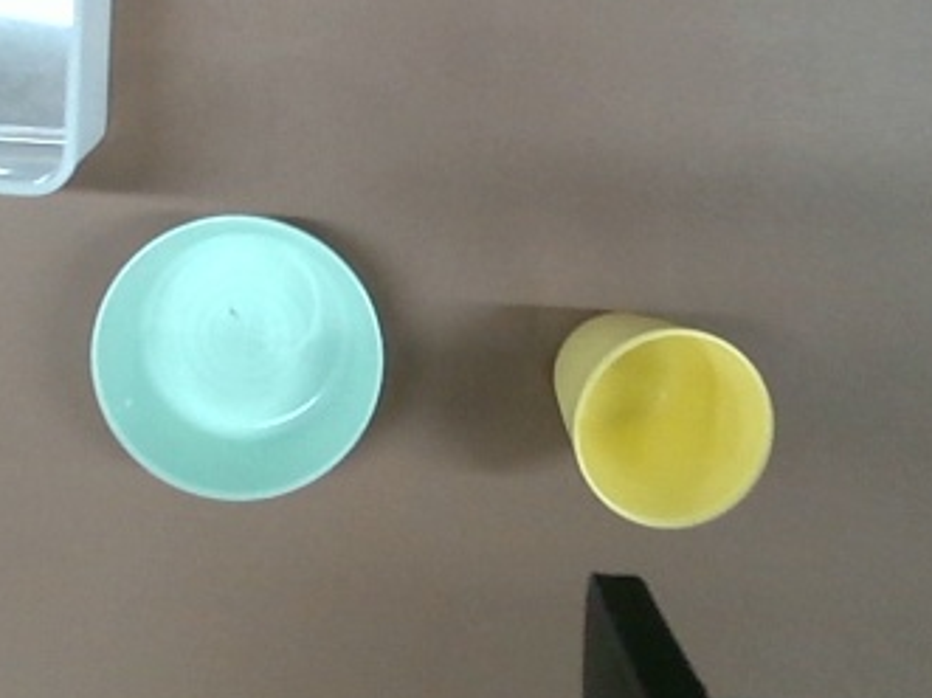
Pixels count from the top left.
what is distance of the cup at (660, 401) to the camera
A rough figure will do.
49 cm.

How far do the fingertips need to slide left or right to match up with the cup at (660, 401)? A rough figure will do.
15 cm right.

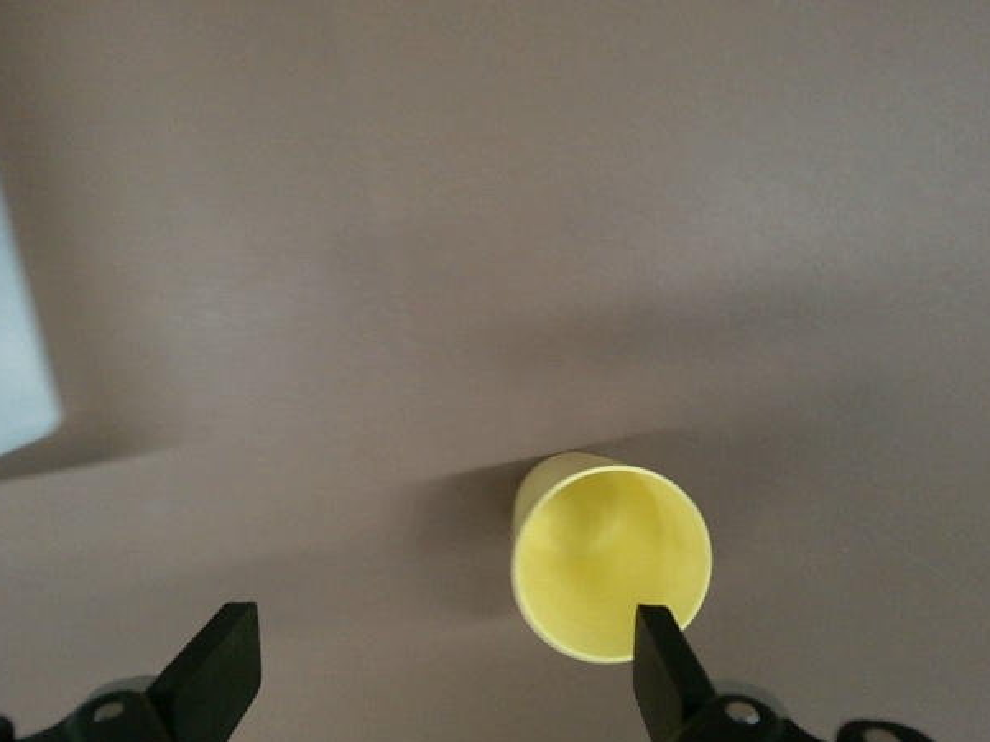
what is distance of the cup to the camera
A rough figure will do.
31 cm.

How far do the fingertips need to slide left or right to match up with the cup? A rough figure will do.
7 cm right.

